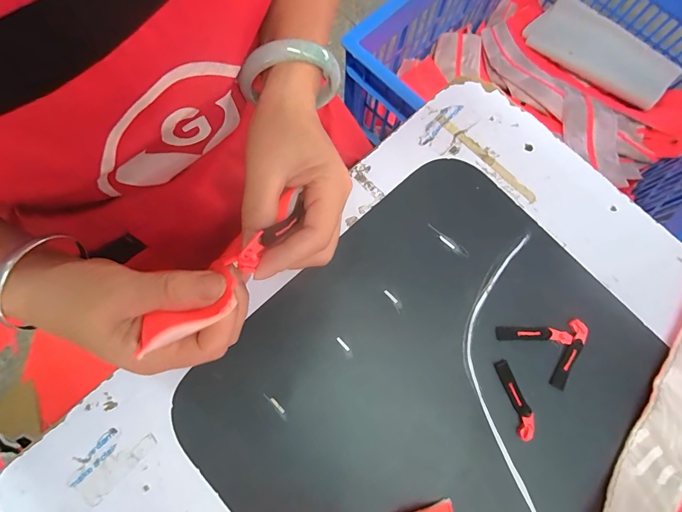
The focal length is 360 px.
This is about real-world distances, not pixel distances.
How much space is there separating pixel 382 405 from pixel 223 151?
0.878 feet

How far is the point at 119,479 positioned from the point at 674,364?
1.640ft

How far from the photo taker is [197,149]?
26.7cm

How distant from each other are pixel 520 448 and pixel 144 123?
1.267ft

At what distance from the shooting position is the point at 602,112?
2.898 ft

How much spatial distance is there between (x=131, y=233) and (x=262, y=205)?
7.10 inches

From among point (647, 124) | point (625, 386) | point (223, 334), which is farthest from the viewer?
point (647, 124)

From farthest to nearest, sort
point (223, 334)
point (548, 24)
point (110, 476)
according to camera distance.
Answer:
point (548, 24) → point (110, 476) → point (223, 334)

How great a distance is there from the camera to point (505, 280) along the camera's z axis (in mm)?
352

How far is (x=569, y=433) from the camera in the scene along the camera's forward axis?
32.3 centimetres

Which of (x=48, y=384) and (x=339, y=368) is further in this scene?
(x=48, y=384)

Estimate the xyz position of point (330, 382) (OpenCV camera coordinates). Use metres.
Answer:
(-0.010, 0.114, 0.326)

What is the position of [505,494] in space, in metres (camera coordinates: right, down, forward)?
(0.141, 0.204, 0.311)

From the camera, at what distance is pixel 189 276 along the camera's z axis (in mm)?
202

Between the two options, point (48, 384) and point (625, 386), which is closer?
point (625, 386)

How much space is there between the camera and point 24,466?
0.980ft

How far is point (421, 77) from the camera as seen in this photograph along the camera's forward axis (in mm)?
825

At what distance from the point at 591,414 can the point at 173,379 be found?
375 millimetres

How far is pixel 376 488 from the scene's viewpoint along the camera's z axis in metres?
0.308

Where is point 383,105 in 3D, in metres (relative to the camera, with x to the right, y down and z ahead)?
(0.075, -0.266, 0.643)

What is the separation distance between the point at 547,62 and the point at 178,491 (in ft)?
4.063

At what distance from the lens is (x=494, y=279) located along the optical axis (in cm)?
35.0
